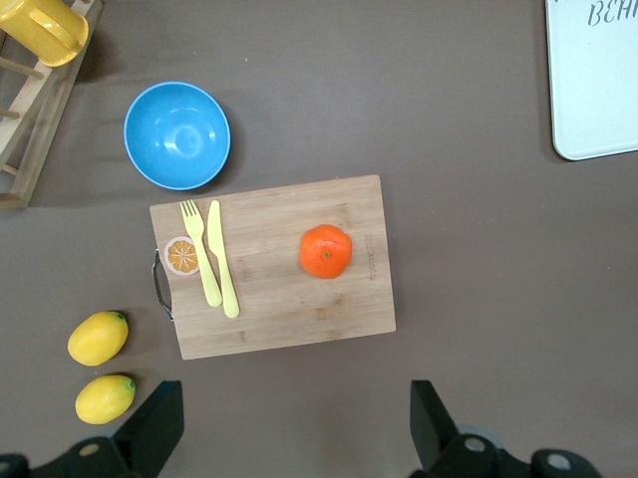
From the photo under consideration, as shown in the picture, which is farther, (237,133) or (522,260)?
(522,260)

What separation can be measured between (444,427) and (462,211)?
19.65 inches

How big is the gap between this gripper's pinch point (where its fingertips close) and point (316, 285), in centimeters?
40.5

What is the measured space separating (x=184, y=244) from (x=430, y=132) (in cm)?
38.5

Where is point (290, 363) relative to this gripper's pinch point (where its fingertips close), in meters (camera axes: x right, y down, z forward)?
(-0.039, 0.127, 0.439)

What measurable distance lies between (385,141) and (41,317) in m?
0.575

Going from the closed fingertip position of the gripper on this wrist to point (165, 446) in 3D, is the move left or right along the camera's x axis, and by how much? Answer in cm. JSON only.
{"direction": "left", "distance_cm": 4.5}

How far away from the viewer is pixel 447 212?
0.572 m

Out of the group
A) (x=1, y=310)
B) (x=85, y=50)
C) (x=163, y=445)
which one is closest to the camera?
(x=163, y=445)

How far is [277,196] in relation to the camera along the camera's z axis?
1.791ft

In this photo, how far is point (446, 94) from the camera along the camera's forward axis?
1.786ft

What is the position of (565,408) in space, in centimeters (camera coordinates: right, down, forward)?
(40.2, 27.4, 63.2)

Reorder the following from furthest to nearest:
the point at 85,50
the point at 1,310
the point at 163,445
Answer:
the point at 1,310 > the point at 85,50 > the point at 163,445

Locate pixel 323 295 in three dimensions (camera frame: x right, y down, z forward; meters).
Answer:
(0.002, 0.077, 0.572)

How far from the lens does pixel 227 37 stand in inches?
20.55

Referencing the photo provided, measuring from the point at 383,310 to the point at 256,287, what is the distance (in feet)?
0.627

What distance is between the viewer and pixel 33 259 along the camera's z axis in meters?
0.563

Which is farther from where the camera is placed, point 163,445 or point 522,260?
point 522,260

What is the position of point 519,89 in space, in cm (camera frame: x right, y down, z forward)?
(28.2, -22.0, 54.6)

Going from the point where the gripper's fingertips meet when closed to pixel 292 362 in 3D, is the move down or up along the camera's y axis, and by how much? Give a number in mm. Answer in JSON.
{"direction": "down", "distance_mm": 125}

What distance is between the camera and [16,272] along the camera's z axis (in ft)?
1.854

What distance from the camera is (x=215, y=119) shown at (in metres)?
0.512

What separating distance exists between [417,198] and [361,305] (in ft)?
0.583

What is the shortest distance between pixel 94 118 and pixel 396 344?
55.0 cm

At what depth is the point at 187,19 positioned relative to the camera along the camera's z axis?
0.516m

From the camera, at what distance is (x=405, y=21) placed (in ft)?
1.727

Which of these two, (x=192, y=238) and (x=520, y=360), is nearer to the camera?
(x=192, y=238)
